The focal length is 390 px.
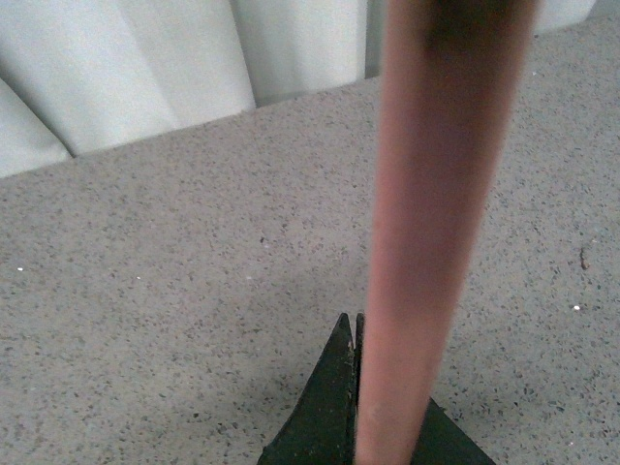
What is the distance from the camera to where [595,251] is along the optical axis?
0.252 m

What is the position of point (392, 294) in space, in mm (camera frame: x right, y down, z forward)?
(13, 9, 61)

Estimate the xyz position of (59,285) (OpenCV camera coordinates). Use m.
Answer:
(-0.176, 0.034, 0.268)

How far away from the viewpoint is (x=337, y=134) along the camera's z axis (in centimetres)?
32.0

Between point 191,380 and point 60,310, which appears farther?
point 60,310

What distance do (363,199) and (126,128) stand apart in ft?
0.708

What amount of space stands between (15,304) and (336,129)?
270mm

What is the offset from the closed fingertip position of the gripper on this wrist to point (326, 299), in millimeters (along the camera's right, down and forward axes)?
(3, 18, 148)

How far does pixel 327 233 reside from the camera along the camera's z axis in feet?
0.894

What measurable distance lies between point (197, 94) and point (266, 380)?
231 millimetres

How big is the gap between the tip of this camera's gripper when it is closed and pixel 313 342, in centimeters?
14.1

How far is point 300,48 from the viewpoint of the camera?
0.339 metres

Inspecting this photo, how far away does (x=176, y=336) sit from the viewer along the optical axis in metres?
0.243

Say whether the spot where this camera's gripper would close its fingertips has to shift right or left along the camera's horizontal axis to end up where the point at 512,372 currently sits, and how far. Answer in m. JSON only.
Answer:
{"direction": "right", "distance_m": 0.108}

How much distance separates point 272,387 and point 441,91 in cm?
20.6

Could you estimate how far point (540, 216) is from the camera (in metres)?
0.267

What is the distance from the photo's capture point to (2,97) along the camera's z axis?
278 mm

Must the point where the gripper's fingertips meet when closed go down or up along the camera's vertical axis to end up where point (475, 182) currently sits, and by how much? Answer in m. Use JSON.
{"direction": "up", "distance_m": 0.030}

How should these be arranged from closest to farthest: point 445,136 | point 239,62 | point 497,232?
point 445,136
point 497,232
point 239,62

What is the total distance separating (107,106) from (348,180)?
20.6 cm

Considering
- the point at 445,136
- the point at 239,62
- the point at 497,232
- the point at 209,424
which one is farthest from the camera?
the point at 239,62

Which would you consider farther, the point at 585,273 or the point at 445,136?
the point at 585,273

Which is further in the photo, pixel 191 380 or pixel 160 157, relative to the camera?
pixel 160 157

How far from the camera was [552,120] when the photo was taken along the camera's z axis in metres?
0.311

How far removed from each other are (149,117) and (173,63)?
5.8 centimetres

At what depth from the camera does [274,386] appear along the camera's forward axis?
0.224 metres

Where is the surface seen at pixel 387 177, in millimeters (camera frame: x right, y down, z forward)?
(11, -9, 56)
